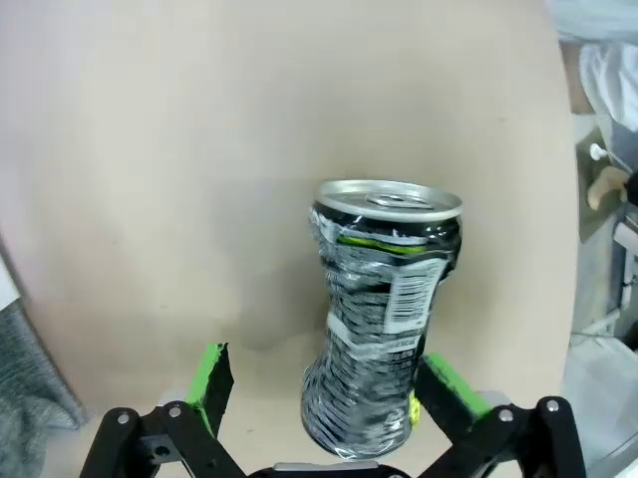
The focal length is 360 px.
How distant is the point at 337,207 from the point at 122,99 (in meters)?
0.102

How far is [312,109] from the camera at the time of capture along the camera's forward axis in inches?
5.32

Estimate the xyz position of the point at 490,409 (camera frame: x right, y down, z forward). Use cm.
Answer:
(5.1, 4.8, 9.0)

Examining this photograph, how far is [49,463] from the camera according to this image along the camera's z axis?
0.634 feet

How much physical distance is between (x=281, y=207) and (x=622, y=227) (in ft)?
5.272

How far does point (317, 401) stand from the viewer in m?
0.140

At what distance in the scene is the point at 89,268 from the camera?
0.484 feet

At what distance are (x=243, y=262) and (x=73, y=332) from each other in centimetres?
10.7

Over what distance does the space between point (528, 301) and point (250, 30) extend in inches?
7.56

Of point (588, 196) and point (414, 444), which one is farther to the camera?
point (588, 196)

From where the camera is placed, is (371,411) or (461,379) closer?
(461,379)

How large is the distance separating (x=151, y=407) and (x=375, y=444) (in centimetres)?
12.6

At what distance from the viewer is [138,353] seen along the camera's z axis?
164 mm

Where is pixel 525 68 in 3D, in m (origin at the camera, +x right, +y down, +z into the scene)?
(0.097, -0.084, 0.134)

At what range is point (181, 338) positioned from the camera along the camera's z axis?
163 millimetres

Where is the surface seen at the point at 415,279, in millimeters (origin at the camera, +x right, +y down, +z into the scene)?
(31, 10, 113)

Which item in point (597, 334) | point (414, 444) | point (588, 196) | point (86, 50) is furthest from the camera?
point (597, 334)

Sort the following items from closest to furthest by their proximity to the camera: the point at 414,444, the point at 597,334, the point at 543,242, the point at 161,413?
1. the point at 161,413
2. the point at 543,242
3. the point at 414,444
4. the point at 597,334

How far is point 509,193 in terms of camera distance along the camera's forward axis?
15.4cm

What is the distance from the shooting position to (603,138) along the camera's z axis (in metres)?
1.014

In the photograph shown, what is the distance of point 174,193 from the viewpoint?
14.1cm

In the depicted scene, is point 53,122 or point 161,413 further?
point 53,122

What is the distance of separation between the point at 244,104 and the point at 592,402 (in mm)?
1764
